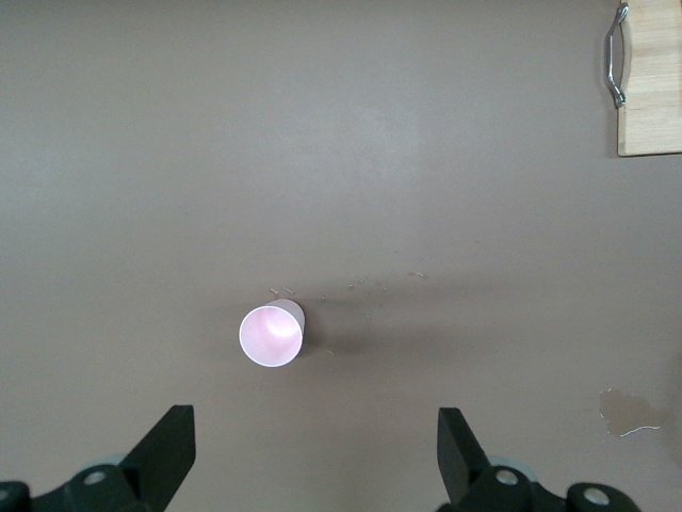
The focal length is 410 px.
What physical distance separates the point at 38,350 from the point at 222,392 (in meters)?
0.279

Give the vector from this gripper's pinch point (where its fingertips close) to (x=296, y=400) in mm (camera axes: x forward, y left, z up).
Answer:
(426, 58, -138)

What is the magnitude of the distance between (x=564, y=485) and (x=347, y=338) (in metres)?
0.376

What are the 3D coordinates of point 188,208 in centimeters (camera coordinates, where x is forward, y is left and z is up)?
(56.0, 21.2, 7.1)

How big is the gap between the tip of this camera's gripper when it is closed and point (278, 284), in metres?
0.413

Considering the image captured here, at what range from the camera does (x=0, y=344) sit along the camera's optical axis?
0.604 meters

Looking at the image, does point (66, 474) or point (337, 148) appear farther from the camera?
point (66, 474)

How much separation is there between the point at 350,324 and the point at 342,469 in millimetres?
219

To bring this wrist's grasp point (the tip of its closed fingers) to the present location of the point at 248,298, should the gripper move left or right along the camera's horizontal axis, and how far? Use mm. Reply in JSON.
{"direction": "left", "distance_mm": 122}

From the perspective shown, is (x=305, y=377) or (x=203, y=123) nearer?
(x=203, y=123)

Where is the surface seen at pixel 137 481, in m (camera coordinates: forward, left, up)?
(0.113, 0.057, -0.061)

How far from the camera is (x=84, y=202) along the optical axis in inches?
22.33

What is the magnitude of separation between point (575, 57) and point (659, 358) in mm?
411

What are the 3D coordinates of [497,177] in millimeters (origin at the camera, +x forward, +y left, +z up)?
(532, -197, 107)

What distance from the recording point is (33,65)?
54.5cm

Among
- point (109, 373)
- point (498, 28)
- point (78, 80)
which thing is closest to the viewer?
point (498, 28)

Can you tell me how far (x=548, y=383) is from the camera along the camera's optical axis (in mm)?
566

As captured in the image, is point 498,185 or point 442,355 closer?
point 498,185

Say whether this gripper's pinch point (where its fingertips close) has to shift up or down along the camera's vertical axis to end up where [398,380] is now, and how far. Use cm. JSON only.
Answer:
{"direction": "down", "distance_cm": 10.5}

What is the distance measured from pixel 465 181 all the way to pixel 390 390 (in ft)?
0.993

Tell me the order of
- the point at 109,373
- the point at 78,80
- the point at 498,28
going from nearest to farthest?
1. the point at 498,28
2. the point at 78,80
3. the point at 109,373

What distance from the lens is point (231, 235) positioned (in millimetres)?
562

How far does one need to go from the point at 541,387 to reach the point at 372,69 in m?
0.482

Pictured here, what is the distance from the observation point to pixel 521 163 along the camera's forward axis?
52.7 cm

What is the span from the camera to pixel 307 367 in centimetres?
58.3

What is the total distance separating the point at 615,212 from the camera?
1.737ft

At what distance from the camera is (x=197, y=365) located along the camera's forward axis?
591mm
